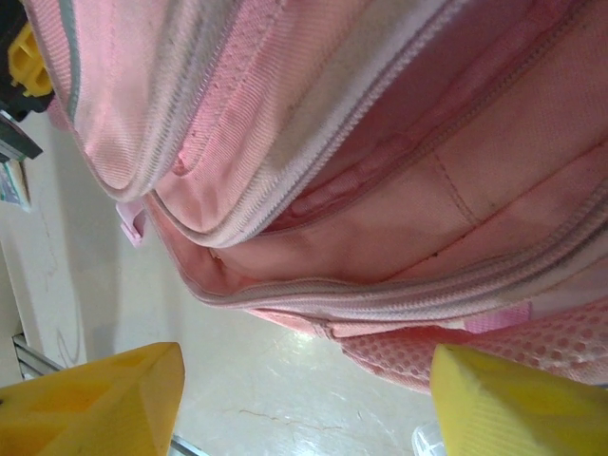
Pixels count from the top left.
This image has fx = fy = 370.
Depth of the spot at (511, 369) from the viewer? 0.076 m
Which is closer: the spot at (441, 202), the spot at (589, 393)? The spot at (589, 393)
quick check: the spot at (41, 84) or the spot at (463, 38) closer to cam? The spot at (463, 38)
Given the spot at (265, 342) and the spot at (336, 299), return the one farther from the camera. The spot at (265, 342)
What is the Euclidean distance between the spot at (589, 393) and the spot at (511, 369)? 0.013 m
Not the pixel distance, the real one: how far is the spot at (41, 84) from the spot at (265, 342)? 0.203 m
